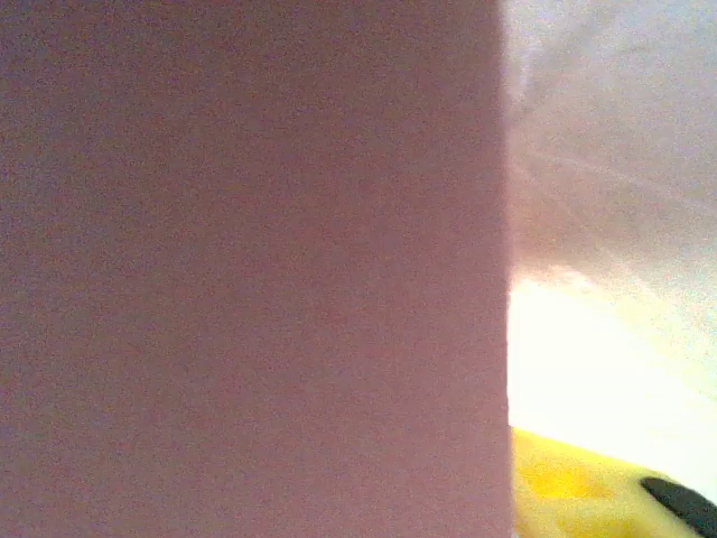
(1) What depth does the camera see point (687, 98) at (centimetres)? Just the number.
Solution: 4.9
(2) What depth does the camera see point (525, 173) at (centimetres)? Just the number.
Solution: 7.2
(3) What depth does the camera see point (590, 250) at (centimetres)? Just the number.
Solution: 7.1
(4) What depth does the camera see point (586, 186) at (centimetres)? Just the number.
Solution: 6.4
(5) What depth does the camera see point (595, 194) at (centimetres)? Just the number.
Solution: 6.4
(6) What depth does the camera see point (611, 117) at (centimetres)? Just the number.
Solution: 5.6
